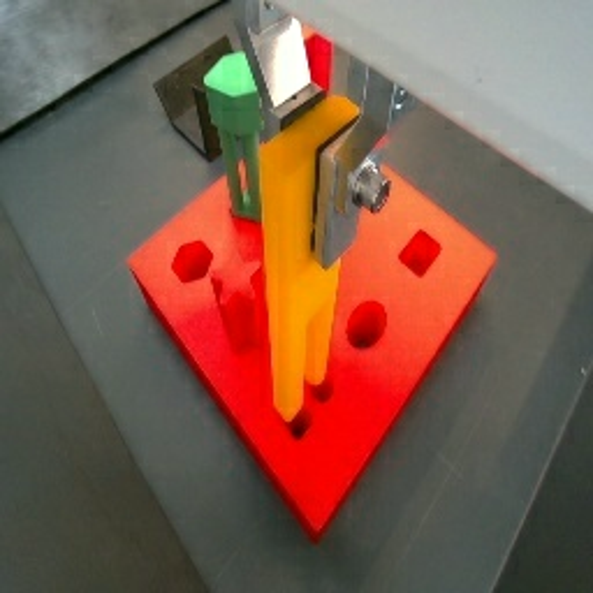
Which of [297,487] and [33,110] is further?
[33,110]

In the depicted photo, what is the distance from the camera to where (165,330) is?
1.122 feet

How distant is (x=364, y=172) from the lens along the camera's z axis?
0.11 m

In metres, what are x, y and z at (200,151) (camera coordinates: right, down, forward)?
(-0.110, -0.137, 0.447)

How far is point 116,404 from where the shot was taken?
12.34 inches

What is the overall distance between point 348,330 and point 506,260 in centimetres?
19.3

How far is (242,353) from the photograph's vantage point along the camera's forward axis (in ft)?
0.91

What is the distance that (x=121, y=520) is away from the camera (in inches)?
9.70

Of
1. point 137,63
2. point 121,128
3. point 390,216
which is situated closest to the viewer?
point 390,216

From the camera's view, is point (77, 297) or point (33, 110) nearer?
point (77, 297)

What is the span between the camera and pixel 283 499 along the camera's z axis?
27.5cm

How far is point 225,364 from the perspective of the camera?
272 mm

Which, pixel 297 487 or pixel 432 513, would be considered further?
pixel 432 513

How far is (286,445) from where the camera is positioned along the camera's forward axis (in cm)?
24.6

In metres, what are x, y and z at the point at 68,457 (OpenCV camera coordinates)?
(-0.156, 0.084, 0.254)

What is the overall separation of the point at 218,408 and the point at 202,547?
0.08 m

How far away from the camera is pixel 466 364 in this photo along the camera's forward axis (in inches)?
12.59

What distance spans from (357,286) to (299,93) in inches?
7.55

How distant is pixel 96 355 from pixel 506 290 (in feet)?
1.29

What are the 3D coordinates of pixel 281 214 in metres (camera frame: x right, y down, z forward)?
(-0.003, -0.022, 0.125)

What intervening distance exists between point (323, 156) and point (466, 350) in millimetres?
267

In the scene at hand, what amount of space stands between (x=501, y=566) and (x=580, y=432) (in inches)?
3.98

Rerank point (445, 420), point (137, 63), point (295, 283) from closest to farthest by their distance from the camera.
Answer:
1. point (295, 283)
2. point (445, 420)
3. point (137, 63)
